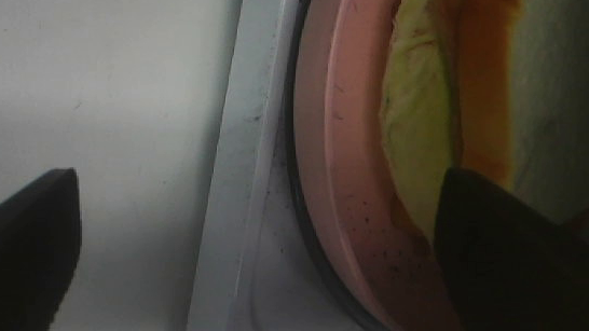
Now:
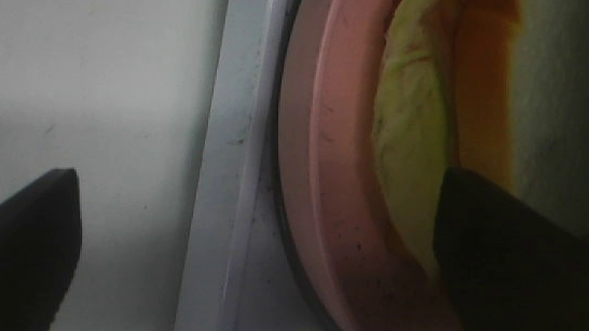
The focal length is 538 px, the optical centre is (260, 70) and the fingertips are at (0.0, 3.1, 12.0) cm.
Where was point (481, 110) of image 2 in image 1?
[482, 90]
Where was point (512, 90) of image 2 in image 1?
[512, 71]
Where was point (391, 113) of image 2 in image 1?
[397, 93]
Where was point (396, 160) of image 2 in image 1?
[402, 136]
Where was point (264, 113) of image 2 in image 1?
[280, 92]
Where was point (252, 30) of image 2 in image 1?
[268, 15]
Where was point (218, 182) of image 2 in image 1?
[234, 158]
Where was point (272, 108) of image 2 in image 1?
[287, 88]
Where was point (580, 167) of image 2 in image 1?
[576, 146]
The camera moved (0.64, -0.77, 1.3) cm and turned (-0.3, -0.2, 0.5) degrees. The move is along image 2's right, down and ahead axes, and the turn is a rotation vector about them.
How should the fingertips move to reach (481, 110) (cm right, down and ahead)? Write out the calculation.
Match in image 1: (482, 90)
Lens distortion: small
Without the rotation = (482, 90) rotated by (0.3, 0.2, -0.5) degrees = (484, 85)
Parallax in y = 85 - 110 = -25 px
Pixels from centre = 85 - 70 = 15 px
Depth = (focal length · move down - pixels from centre · move ahead) / parallax = (538 · (-0.77) - 15 · 1.3) / (-25) = (-414.26 - 19.5) / (-25) = -433.76 / (-25) = 17.4 cm
Right of the camera = (x - centre x) · depth / focal length = (481 - 260) · 17.4 / 538 = 7.1 cm
Down from the camera = (y - centre y) · depth / focal length = (110 - 70) · 17.4 / 538 = 1.3 cm
Offset = (right, down, depth) - fingertips = (7.1, 1.3, 17.4) - (0.0, 3.1, 12.0) = (7.1, -1.8, 5.4) cm
Would closing now pinch that exact spot? no
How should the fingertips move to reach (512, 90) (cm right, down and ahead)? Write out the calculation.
Match in image 1: (512, 71)
Lens distortion: small
Without the rotation = (512, 71) rotated by (0.3, 0.2, -0.5) degrees = (514, 66)
Parallax in y = 66 - 90 = -24 px
Pixels from centre = 66 - 70 = -4 px
Depth = (focal length · move down - pixels from centre · move ahead) / parallax = (538 · (-0.77) - (-4) · 1.3) / (-24) = (-414.26 - (-5.2)) / (-24) = -409.06 / (-24) = 17.0 cm
Right of the camera = (x - centre x) · depth / focal length = (512 - 260) · 17.0 / 538 = 8.0 cm
Down from the camera = (y - centre y) · depth / focal length = (90 - 70) · 17.0 / 538 = 0.6 cm
Offset = (right, down, depth) - fingertips = (8.0, 0.6, 17.0) - (0.0, 3.1, 12.0) = (8.0, -2.5, 5.0) cm
Would closing now pinch that exact spot? no
